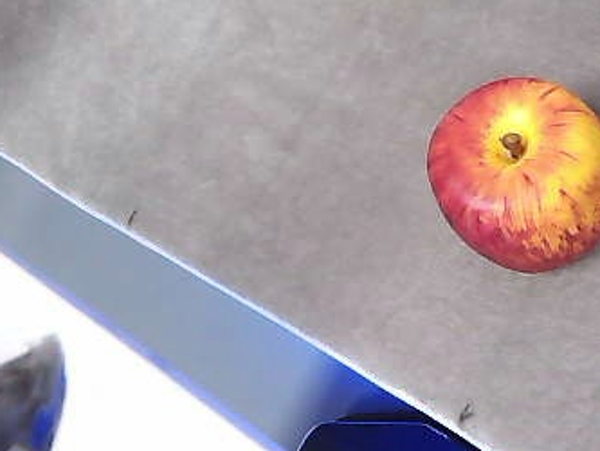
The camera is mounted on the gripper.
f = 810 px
(1) What's the depth of the apple near x=525, y=174 in this frame (cm)? Return JSON.
Solution: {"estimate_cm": 29.0}
(2) Compared with the jaws, is the apple near x=525, y=174 on the left or the right? Return JSON.
Solution: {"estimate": "right"}
